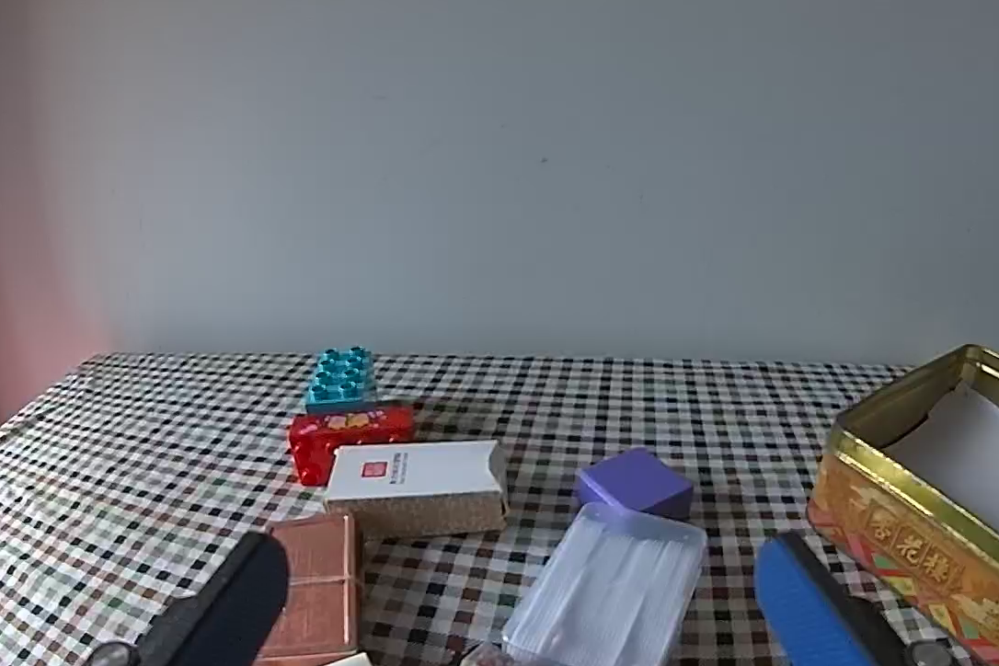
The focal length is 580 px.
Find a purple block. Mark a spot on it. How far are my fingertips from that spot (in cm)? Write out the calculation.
Where the fingertips would meet: pixel (523, 513), depth ≈ 13.1 cm
Purple block: pixel (637, 484), depth ≈ 28.5 cm
Forward = object depth − fingertip depth = 28.5 − 13.1 = 15.4 cm
Right of the fingertips ≈ 5.8 cm
Down from the fingertips ≈ 2.7 cm
Total distance = √(forward² + right² + down²) = √(15.4² + 5.8² + 2.7²) = 16.7 cm
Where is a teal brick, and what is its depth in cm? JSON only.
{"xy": [343, 379], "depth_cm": 36.9}
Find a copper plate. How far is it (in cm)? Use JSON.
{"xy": [315, 593], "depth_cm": 22.9}
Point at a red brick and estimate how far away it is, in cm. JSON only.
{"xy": [343, 437], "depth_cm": 32.5}
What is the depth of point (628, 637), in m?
0.20
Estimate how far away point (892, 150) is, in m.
0.38
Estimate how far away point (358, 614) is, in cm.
22.6
